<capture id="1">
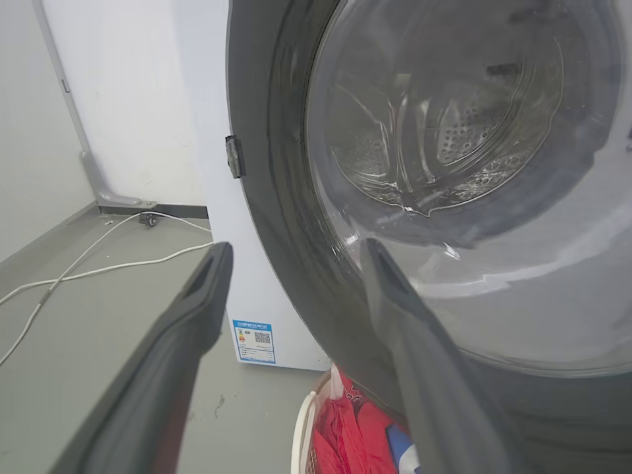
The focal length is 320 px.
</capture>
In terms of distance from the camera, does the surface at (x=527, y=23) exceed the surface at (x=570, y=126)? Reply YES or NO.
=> NO
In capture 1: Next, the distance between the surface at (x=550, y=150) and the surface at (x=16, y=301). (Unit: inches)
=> 46.7 inches
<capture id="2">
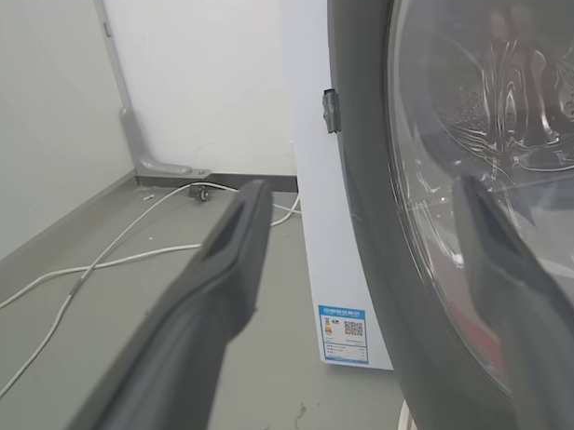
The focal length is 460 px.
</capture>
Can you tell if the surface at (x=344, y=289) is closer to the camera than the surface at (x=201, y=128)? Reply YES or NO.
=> YES
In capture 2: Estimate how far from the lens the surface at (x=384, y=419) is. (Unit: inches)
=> Its depth is about 26.3 inches.
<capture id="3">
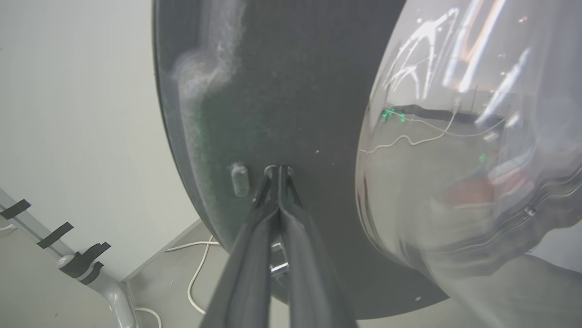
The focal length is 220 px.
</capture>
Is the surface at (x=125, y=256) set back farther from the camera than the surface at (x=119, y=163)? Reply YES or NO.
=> YES
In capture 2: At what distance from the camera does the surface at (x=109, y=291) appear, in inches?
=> Approximately 41.7 inches.
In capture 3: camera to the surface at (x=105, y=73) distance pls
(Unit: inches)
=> About 16.5 inches.
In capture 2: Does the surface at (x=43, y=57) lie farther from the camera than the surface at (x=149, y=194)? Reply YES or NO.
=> NO
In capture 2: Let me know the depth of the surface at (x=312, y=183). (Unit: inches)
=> About 22.5 inches from the camera.
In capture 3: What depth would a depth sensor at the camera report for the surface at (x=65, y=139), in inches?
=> Estimated at 17.0 inches.
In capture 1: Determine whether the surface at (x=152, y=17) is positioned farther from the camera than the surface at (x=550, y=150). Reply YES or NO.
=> YES
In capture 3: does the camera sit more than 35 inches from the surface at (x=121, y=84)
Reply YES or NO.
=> NO
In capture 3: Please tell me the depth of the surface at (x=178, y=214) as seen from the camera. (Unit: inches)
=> I'd estimate 26.1 inches.
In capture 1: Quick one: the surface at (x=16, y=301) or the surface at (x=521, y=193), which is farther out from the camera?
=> The surface at (x=16, y=301) is further away.
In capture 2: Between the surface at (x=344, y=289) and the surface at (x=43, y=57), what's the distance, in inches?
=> About 34.6 inches.
